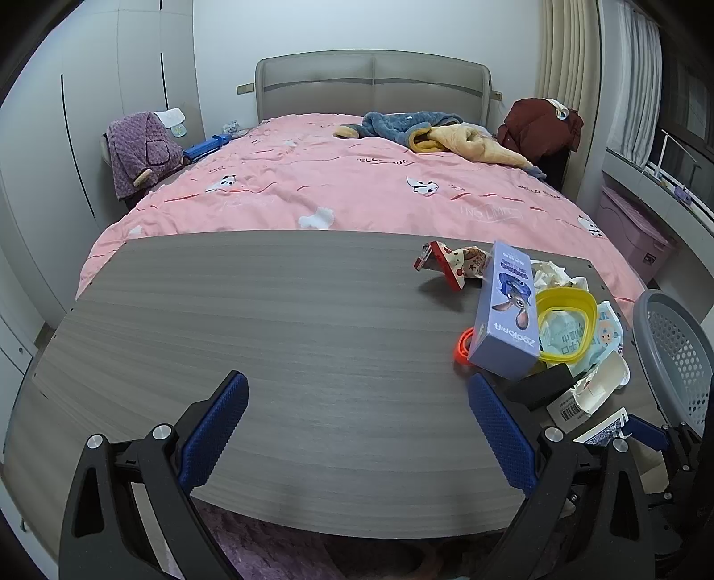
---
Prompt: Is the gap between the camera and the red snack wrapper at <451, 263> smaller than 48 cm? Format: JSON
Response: {"estimate": true}

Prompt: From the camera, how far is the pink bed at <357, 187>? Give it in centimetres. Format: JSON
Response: {"estimate_cm": 57.8}

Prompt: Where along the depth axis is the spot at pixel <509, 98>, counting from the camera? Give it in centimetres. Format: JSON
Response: {"estimate_cm": 163.4}

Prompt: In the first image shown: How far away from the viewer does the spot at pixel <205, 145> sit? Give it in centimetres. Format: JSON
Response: {"estimate_cm": 139.8}

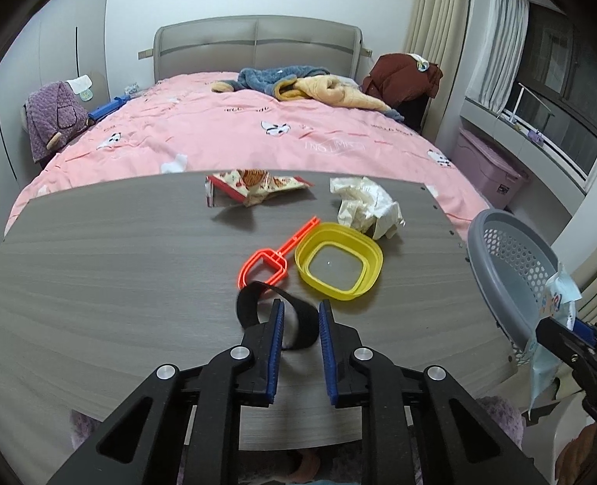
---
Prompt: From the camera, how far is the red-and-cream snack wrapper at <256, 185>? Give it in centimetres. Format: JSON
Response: {"estimate_cm": 25.7}

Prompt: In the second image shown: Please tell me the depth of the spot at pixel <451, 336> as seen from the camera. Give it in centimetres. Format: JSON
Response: {"estimate_cm": 17.2}

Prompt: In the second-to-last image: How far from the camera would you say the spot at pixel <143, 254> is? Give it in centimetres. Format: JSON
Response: {"estimate_cm": 31.8}

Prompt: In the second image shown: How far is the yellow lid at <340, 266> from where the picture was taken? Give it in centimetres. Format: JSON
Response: {"estimate_cm": 21.4}

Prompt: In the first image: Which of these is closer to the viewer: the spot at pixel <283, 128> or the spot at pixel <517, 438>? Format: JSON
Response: {"estimate": "spot at pixel <517, 438>"}

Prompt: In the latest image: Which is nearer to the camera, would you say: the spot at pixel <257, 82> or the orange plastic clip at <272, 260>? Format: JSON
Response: {"estimate": "orange plastic clip at <272, 260>"}

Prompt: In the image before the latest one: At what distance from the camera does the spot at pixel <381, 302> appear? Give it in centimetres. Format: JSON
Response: {"estimate_cm": 24.8}

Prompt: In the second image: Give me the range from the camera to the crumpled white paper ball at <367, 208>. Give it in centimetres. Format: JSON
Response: {"estimate_cm": 22.4}

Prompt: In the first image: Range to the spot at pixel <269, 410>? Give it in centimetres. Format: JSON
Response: {"estimate_cm": 17.6}

